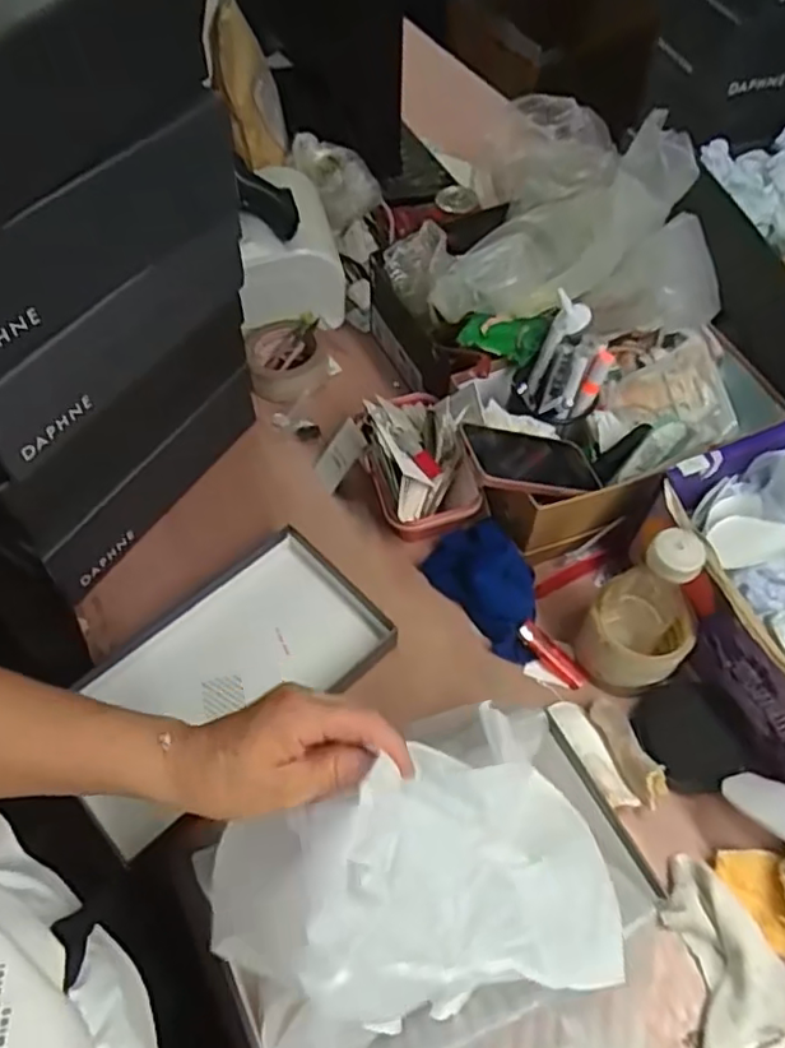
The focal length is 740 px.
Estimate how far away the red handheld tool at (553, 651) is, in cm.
69.6
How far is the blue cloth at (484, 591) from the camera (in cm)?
72.1
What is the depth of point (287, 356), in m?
0.881
